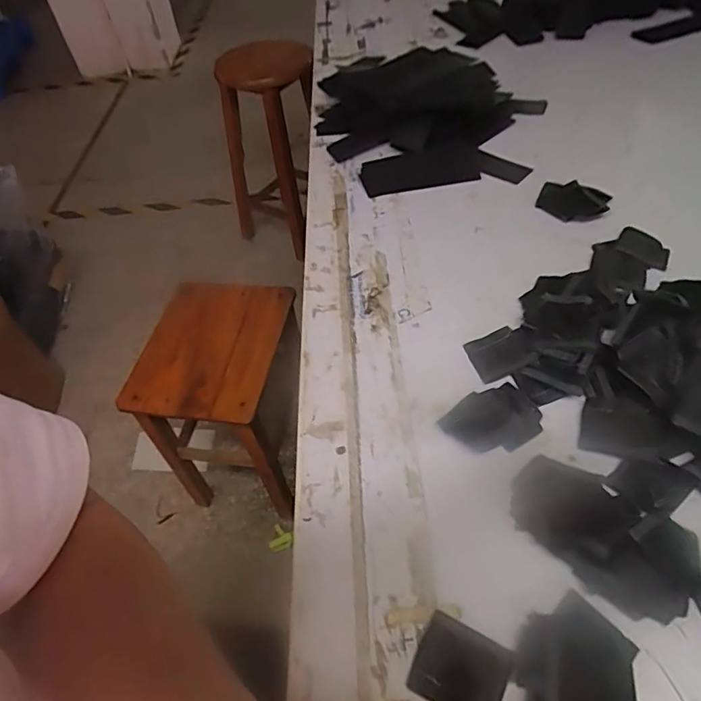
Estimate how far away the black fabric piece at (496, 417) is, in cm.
41.9
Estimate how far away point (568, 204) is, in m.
0.61
